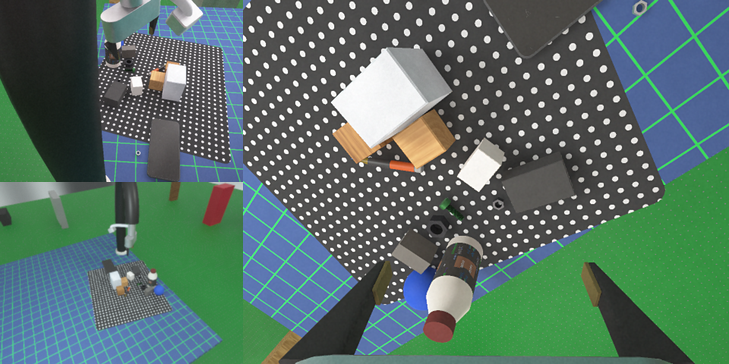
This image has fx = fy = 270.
Judge whether the cube at pixel (424, 138) lies more than 10 cm away from the camera. (Y/N)
Y
Tell me the distance from the camera to the bolt at pixel (450, 208). Use centimetres.
about 33.3 cm
Guess how far the nut at pixel (497, 206) is from the lens. Use centimetres.
about 32.8 cm
I want to know how far the surface at (727, 158) is from the cube at pixel (424, 138). Use centimetres.
about 102.5 cm
How far is the nut at pixel (497, 206) located from the surface at (283, 183) in centimetres?
about 29.5 cm
Could you estimate how far the bottle at pixel (452, 288) is from the camera in centimetres?
about 28.2 cm
Distance of the box at pixel (538, 183) from the lens in centimetres?
about 28.0 cm
Tell me the distance from the viewpoint to the block at pixel (482, 164). Use centimetres.
about 26.9 cm
